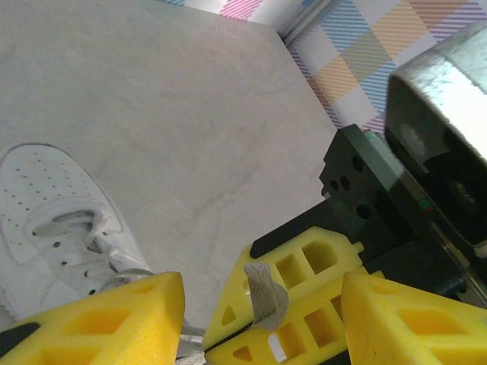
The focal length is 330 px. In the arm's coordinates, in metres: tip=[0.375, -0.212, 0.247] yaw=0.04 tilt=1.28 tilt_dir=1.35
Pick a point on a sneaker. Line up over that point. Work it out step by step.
Sneaker: pixel (69, 248)
Going straight down, the gripper lands at: (205, 317)
Gap right in the image ≈ -0.035 m
Gap up in the image ≈ 0.060 m
Image right, in the arm's axes = (cos(yaw), sin(yaw)) = (cos(0.04), sin(0.04)) = (0.999, 0.040)
Image up, in the arm's axes = (-sin(yaw), cos(yaw)) = (-0.040, 0.999)
Move = gap right × image right + gap up × image up = -0.035 × (0.999, 0.040) + 0.060 × (-0.040, 0.999) = (-0.037, 0.059) m
Target = tip + move = (0.375, -0.212) + (-0.037, 0.059) = (0.338, -0.153) m
Length of the move = √((-0.037)² + 0.059²) = 0.070 m
Lined up to begin with (within 0.02 m)? 0.070 ≥ 0.02, so no
